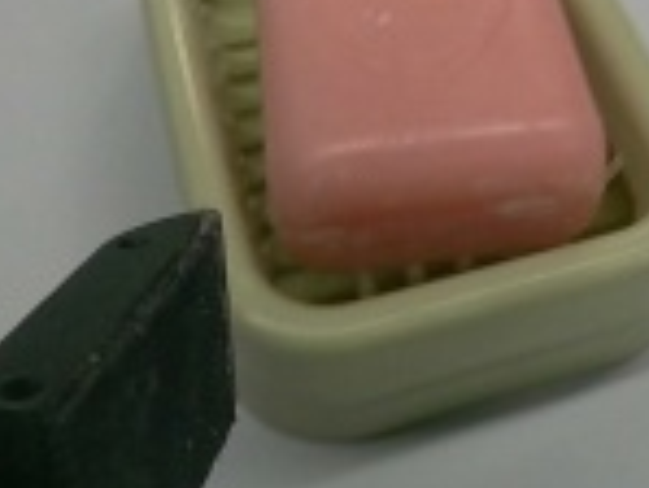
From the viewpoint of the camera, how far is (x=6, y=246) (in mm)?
190

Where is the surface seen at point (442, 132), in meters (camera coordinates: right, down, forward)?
(0.018, -0.017, 0.143)

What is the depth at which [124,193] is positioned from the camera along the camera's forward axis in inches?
7.64

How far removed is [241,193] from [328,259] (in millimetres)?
20

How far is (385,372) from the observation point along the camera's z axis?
14.5 centimetres

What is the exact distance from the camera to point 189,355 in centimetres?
9.0

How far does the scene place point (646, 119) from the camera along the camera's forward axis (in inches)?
6.22

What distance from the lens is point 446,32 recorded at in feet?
0.502

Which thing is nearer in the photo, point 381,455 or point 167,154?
point 381,455

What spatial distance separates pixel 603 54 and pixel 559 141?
0.035m

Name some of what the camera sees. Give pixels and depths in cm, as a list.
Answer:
- pink soap (424, 58): 15.1 cm
- pale green dish (642, 267): 14.3 cm

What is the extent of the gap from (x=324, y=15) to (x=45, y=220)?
72 mm

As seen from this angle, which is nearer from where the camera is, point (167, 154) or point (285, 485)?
point (285, 485)

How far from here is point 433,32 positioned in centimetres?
15.3

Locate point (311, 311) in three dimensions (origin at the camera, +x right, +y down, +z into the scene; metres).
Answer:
(-0.001, 0.010, 0.141)

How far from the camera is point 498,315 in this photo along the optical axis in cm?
14.1

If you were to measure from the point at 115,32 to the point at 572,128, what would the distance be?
117 mm
